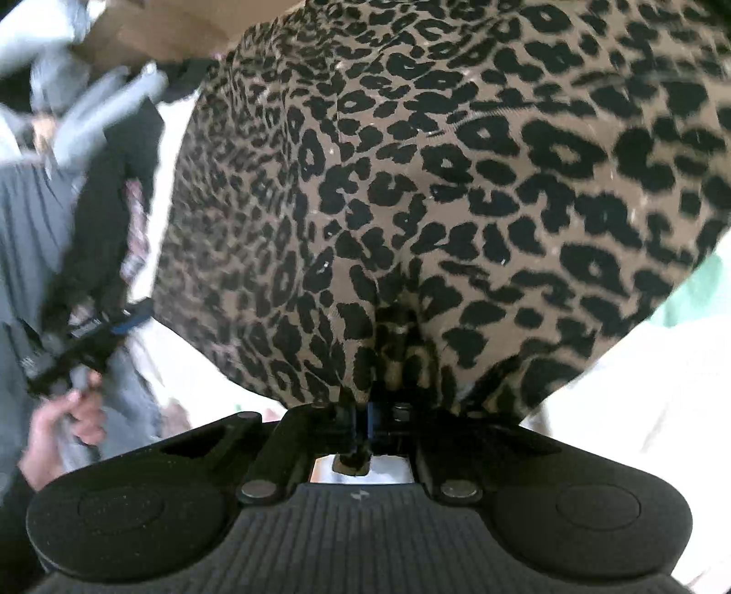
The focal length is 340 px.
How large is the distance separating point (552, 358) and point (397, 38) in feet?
0.724

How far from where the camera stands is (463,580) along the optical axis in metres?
0.036

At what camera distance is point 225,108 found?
0.293 metres

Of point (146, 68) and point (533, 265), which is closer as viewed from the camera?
point (533, 265)

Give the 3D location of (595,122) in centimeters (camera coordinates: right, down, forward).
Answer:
(9.7, -7.6, 10.0)

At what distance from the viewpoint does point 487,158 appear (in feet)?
0.424

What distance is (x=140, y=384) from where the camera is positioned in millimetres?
350

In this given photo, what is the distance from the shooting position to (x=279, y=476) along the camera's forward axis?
60 mm

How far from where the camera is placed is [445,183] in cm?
14.0

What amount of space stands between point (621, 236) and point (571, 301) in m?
0.034

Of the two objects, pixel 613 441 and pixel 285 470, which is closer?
pixel 285 470

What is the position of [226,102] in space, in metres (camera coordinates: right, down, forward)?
(-0.145, -0.218, 0.294)

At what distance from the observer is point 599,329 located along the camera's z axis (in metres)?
0.103

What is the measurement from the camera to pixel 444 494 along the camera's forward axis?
55 mm

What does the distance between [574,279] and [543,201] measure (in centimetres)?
3.4

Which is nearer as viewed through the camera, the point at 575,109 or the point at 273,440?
the point at 273,440

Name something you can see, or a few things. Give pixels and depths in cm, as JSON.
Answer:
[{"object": "leopard-print garment", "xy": [434, 183], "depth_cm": 14.3}]

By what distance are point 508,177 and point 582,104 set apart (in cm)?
5.2
